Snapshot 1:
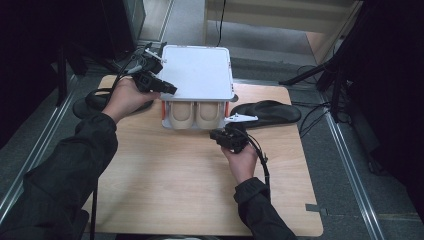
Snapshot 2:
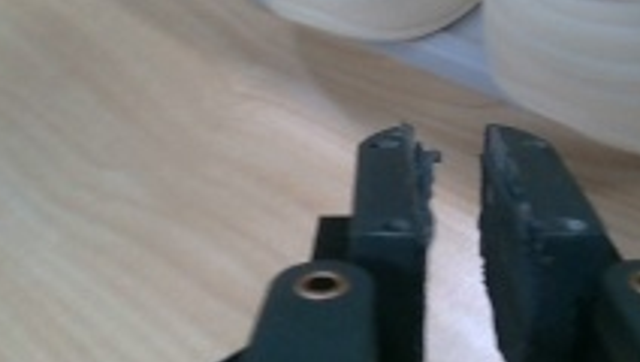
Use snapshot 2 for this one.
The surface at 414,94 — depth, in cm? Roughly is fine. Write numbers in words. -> Twenty-two centimetres.
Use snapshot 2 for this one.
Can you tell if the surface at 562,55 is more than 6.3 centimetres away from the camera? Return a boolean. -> True
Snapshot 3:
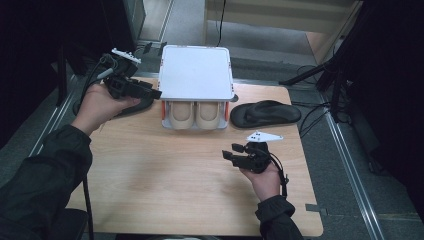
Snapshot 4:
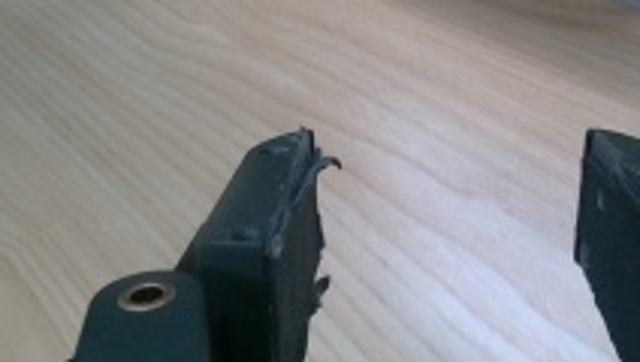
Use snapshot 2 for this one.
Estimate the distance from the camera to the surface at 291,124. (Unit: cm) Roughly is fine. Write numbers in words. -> Twenty-three centimetres.
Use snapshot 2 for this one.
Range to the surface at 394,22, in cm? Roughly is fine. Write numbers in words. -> Twenty centimetres.
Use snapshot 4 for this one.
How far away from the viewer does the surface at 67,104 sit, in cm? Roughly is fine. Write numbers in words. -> Thirty centimetres.
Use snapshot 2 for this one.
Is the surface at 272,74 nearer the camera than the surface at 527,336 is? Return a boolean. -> False
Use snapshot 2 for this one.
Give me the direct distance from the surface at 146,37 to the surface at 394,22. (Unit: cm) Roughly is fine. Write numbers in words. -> Twelve centimetres.
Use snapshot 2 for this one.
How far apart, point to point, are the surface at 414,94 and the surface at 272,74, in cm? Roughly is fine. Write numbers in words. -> Six centimetres.
